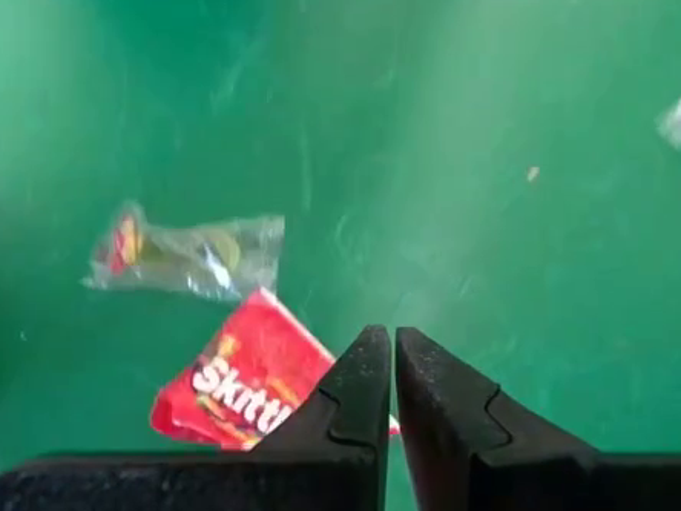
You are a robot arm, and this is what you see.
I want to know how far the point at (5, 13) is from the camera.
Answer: Approx. 234 mm
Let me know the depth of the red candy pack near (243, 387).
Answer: Approx. 202 mm
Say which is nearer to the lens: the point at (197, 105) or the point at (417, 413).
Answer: The point at (417, 413)
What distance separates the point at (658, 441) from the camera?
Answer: Approx. 226 mm
